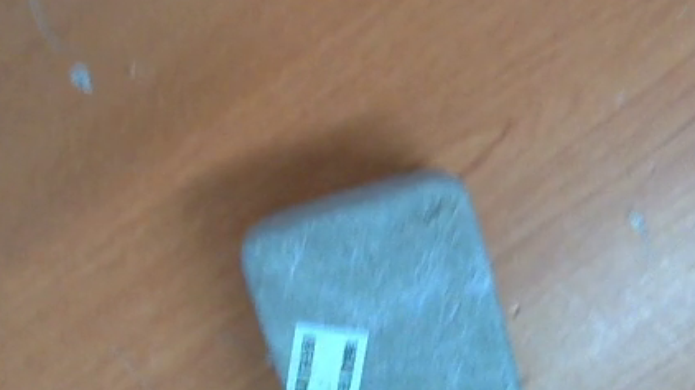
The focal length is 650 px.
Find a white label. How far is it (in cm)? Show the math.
Position in the image: (326, 364)
Edges: (288, 368), (360, 378)
Apparent size = sqrt((360 - 288)^2 + (378 - 368)^2) = 73 px
True size: about 2.0 cm
Depth = focal length * true size / apparent size = 650 * 2.0 / 73 = 17.8 cm
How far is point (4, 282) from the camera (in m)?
0.208
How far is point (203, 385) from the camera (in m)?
0.215
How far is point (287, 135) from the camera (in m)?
0.203
